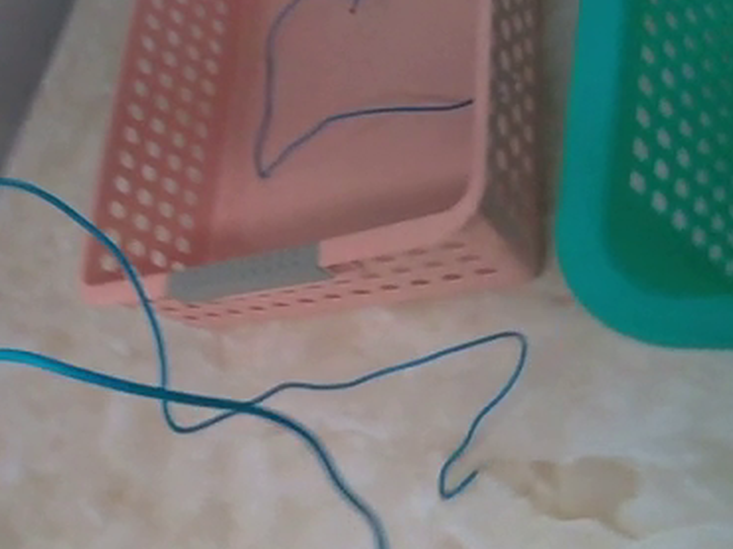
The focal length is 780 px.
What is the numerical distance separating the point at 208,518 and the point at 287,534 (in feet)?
0.164

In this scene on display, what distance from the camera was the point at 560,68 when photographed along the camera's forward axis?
1.224 feet

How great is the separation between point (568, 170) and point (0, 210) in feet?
1.666

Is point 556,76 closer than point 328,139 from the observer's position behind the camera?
Yes

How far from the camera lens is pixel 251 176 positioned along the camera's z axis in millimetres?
448

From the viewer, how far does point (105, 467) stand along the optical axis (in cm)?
42.7

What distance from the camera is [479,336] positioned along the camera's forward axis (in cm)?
34.1

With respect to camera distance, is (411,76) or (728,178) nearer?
(728,178)

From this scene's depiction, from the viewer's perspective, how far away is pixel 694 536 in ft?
0.891

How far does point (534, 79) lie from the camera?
1.171 ft

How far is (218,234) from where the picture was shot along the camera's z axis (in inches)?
17.54

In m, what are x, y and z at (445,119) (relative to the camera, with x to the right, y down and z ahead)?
(0.037, -0.074, 0.392)

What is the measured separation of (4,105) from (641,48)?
23.47 inches

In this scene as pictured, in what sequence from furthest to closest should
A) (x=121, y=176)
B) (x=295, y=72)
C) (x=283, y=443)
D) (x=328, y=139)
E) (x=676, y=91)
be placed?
(x=295, y=72) > (x=328, y=139) > (x=121, y=176) > (x=283, y=443) > (x=676, y=91)

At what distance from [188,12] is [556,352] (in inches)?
11.76

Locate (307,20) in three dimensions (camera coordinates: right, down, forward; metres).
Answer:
(-0.036, -0.150, 0.474)

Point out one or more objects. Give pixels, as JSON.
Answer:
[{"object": "dark blue cable", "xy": [269, 83]}]

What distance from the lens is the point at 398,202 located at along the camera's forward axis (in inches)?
15.28
